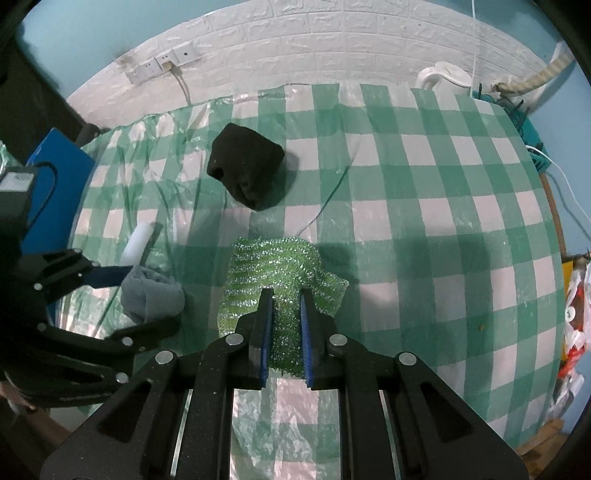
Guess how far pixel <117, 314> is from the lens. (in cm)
17.9 centimetres or so.

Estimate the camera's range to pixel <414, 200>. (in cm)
The depth is 17.1 centimetres.

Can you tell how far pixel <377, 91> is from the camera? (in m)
It's 0.192 metres away.

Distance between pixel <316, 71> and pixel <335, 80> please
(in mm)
The distance is about 74 millimetres.

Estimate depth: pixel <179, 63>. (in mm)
Estimated at 574 millimetres.

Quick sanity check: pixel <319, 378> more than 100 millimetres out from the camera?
No

